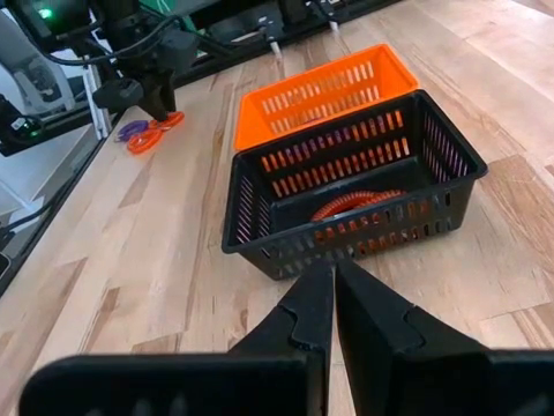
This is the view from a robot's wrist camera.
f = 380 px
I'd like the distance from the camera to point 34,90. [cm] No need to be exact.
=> 200 cm.
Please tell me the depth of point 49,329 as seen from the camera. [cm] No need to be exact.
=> 31 cm.
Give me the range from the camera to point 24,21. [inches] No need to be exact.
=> 16 in.
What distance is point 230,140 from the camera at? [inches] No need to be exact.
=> 18 in.
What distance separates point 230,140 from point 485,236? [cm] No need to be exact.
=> 31 cm.
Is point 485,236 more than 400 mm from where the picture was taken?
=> Nope.
